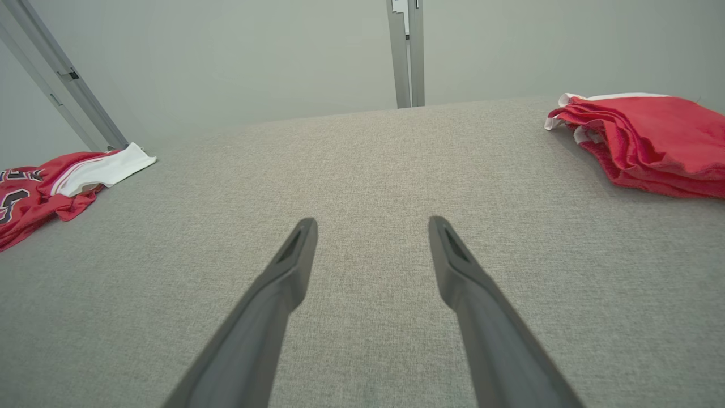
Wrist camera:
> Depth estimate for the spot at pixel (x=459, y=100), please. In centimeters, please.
73
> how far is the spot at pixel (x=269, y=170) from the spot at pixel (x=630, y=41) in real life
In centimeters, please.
82
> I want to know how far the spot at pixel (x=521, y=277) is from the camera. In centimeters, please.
19
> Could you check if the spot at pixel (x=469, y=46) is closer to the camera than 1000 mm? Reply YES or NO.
YES.
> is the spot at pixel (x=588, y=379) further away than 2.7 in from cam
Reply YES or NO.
YES.
